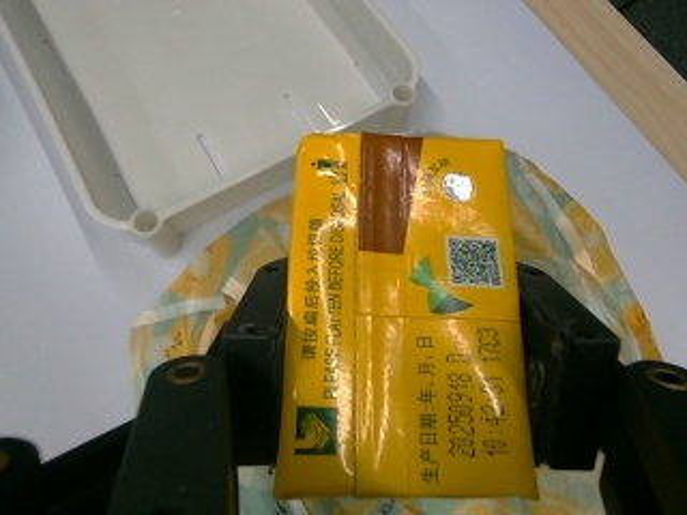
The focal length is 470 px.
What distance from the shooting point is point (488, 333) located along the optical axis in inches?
3.18

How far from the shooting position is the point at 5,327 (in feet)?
0.86

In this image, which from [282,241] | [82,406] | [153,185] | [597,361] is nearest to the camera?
[597,361]

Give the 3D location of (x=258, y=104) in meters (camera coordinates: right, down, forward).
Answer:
(-0.057, -0.104, 0.317)

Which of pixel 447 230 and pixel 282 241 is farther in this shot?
pixel 282 241

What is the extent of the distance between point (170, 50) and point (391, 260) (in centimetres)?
31.4

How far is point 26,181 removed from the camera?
11.53 inches

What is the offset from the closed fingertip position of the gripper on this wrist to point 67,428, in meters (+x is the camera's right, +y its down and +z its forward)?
(-0.156, 0.084, 0.135)

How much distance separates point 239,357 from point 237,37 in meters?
0.32

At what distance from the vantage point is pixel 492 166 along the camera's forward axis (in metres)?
0.09

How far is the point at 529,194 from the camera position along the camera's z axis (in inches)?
9.95

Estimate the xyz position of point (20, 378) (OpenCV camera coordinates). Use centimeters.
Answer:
(-17.5, 6.6, 25.4)

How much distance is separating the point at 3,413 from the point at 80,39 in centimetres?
24.7

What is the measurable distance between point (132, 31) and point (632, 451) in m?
0.38

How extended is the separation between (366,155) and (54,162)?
0.28 m

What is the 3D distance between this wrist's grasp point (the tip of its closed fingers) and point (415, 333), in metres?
0.03

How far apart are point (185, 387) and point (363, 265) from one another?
0.04 metres

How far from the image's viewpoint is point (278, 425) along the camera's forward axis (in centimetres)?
7.5

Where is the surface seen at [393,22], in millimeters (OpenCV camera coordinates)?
(38, -176, 347)

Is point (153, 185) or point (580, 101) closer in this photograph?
point (153, 185)

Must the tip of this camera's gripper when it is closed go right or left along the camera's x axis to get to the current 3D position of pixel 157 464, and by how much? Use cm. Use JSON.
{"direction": "left", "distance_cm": 3.1}

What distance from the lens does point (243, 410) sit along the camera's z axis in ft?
0.24

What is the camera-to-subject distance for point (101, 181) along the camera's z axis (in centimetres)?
27.2

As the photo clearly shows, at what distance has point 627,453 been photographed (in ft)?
0.22

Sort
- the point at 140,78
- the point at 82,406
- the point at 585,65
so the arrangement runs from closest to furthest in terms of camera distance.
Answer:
the point at 82,406 → the point at 140,78 → the point at 585,65

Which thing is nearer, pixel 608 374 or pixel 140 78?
pixel 608 374

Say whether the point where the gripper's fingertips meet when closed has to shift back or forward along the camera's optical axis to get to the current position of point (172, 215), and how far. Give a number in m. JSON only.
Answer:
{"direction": "forward", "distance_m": 0.135}
